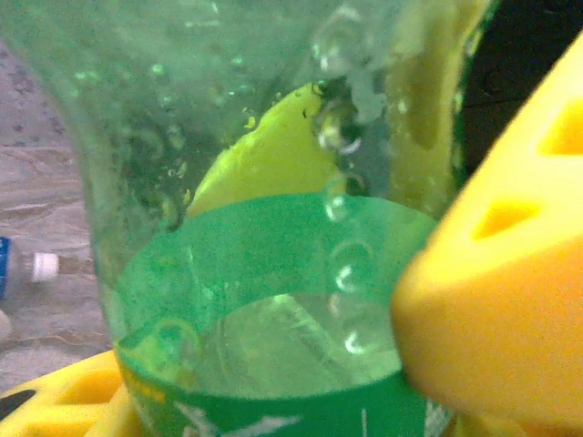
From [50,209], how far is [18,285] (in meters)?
0.14

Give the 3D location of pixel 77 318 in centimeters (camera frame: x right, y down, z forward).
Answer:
(-24.4, 11.1, 39.6)

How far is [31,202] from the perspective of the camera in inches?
18.16

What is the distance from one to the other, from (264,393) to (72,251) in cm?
49.5

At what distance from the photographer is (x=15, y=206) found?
1.463 feet

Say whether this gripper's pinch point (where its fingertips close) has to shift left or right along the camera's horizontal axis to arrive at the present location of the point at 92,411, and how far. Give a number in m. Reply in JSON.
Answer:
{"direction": "left", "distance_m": 0.035}

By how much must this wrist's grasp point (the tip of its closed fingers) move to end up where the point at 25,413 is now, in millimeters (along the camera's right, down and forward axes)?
(-46, -3, -35)

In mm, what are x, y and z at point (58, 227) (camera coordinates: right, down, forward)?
(-308, 11, 459)

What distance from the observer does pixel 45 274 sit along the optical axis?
0.37 metres

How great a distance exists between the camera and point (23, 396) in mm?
63

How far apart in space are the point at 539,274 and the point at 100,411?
6.6 cm

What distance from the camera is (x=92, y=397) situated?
0.07 meters

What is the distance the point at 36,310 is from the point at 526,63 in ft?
1.52

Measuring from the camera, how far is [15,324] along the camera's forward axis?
14.11 inches

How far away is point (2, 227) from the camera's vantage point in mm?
418

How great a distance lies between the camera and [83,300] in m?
0.41

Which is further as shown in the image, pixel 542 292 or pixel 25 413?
pixel 25 413

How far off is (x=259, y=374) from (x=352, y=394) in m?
0.01

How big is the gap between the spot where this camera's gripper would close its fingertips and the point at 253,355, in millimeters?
54

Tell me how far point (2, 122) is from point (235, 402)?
625 mm

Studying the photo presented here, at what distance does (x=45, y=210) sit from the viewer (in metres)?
0.46

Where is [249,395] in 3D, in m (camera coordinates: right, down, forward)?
(-0.005, 0.019, 0.039)
